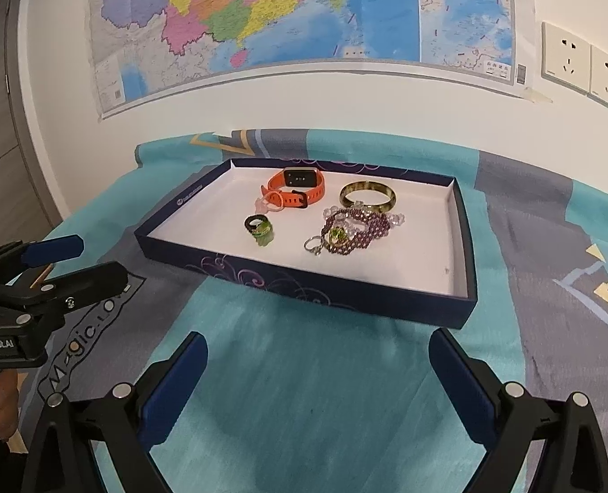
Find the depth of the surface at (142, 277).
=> about 23.1 centimeters
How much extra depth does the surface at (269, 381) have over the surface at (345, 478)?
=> about 5.0 centimeters
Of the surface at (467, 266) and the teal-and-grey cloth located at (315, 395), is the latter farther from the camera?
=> no
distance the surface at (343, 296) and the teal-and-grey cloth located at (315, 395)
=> about 6.7 centimeters
